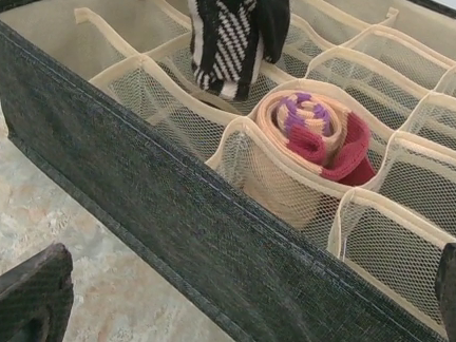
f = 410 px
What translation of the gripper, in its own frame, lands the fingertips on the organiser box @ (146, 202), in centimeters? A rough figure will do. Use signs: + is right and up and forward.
[-6, -6, 11]
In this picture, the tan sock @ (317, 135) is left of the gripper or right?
right
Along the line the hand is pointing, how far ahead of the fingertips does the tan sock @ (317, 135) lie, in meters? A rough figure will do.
0.12
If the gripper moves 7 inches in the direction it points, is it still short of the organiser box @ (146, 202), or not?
No
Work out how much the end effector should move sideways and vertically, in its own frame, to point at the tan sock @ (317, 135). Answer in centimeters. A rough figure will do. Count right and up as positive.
[3, -3]
